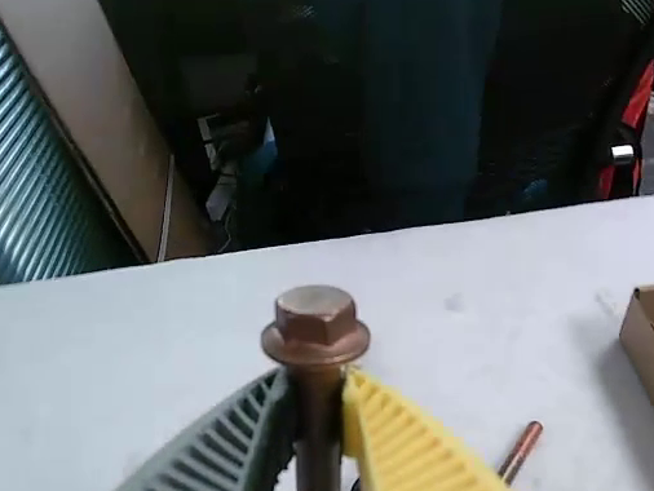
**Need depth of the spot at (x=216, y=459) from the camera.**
9.1 centimetres from the camera.

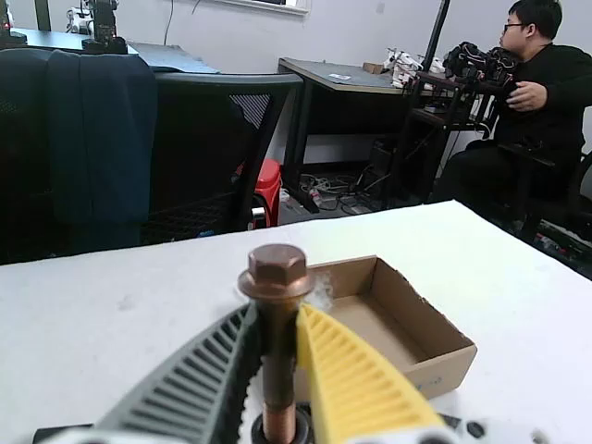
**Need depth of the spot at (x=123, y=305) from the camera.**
40.1 centimetres from the camera.

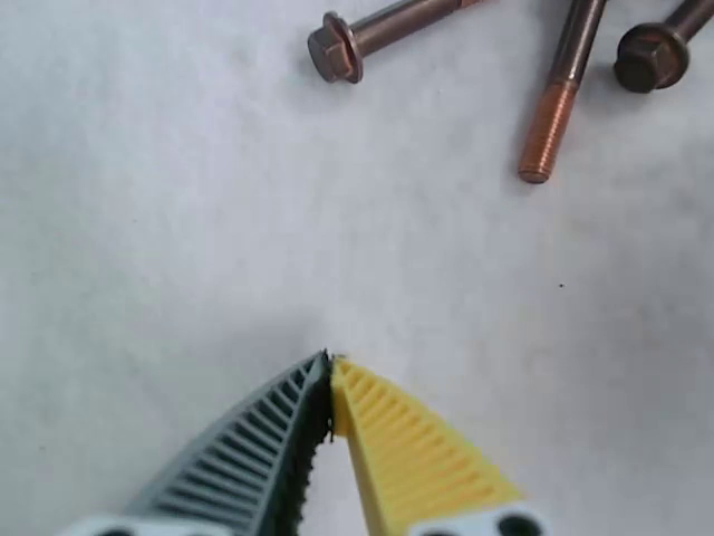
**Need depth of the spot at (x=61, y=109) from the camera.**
15.7 centimetres from the camera.

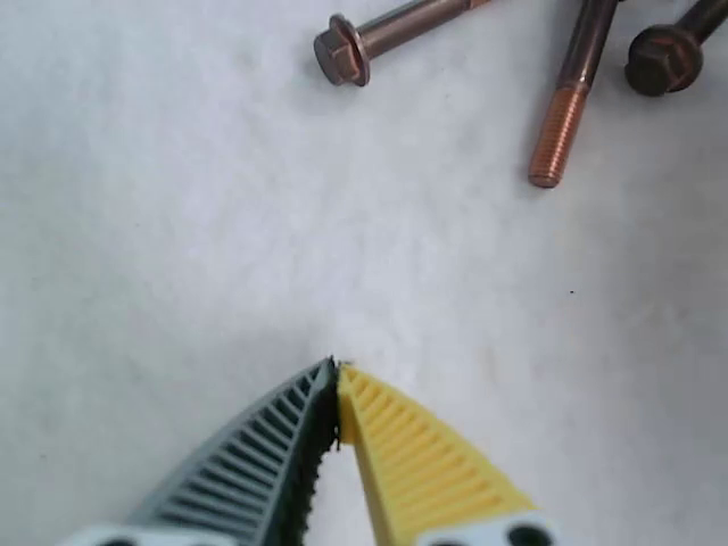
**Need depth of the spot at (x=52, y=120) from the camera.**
15.7 centimetres from the camera.

